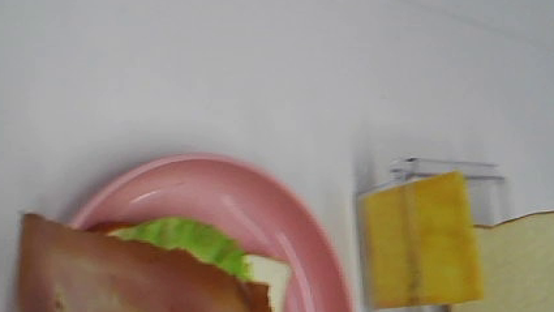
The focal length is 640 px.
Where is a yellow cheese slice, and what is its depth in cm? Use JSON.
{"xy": [424, 261], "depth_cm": 41.5}
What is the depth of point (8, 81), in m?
0.309
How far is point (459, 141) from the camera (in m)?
0.567
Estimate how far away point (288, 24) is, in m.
0.443
